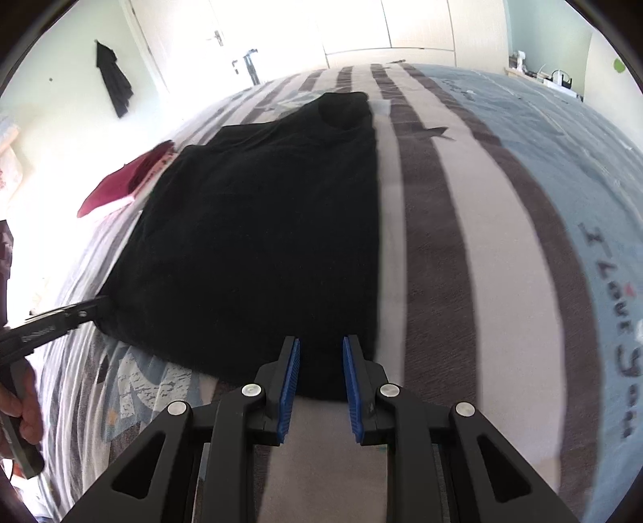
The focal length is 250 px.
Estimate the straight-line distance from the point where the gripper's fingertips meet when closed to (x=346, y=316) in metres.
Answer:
0.02

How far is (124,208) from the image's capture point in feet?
1.17

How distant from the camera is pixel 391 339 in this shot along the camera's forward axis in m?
0.12

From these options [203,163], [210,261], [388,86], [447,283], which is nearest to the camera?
[447,283]

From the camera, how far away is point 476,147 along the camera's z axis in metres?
0.21

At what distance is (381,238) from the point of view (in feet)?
0.53

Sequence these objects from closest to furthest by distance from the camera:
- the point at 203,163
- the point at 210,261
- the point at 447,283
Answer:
the point at 447,283, the point at 210,261, the point at 203,163

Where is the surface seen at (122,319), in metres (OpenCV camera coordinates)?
(-0.180, 0.037, 0.167)

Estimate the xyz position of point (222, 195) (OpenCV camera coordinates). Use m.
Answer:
(-0.097, -0.080, 0.217)

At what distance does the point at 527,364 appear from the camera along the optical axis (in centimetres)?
9.2

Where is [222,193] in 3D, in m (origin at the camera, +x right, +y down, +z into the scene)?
(-0.099, -0.084, 0.221)

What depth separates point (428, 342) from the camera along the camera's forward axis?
0.379ft

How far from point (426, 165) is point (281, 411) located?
0.743 feet

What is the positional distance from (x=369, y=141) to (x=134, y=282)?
0.27m

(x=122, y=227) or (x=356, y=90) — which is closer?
(x=122, y=227)

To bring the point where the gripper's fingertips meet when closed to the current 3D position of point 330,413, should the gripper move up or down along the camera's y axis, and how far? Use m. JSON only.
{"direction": "down", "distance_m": 0.029}

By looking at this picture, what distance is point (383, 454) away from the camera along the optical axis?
90 millimetres

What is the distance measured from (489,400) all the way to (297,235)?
0.16m

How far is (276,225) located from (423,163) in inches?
5.88

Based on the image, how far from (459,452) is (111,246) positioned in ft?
1.45

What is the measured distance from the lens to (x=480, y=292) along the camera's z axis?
0.12 m

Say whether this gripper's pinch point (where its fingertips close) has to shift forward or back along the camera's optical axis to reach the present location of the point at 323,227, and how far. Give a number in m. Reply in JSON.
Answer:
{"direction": "forward", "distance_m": 0.042}

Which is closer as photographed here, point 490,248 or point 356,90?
point 490,248

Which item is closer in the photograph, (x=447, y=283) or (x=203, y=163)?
(x=447, y=283)

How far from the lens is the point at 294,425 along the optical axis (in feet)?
0.35

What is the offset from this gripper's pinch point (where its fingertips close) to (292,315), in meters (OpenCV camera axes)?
(-0.018, -0.016, 0.008)

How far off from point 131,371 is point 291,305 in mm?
146
